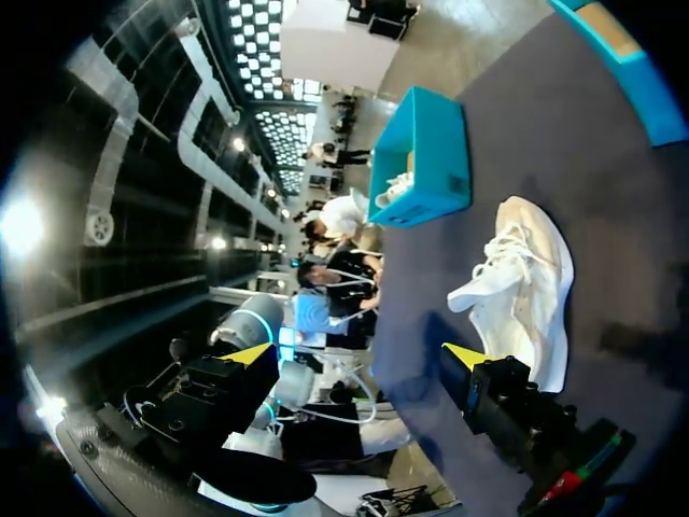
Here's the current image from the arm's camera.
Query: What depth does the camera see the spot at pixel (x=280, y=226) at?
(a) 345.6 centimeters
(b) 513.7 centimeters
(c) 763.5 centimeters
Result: c
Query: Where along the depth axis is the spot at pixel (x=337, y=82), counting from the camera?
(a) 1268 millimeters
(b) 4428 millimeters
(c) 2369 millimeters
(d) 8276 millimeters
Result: b
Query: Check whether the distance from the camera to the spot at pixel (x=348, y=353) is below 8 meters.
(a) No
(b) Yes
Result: b
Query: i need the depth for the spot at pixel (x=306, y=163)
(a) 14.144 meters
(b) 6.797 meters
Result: b
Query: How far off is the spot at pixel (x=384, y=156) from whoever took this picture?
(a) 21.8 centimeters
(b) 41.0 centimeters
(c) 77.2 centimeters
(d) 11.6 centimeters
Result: c
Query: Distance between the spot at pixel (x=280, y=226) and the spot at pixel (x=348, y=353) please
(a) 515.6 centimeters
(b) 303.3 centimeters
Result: a
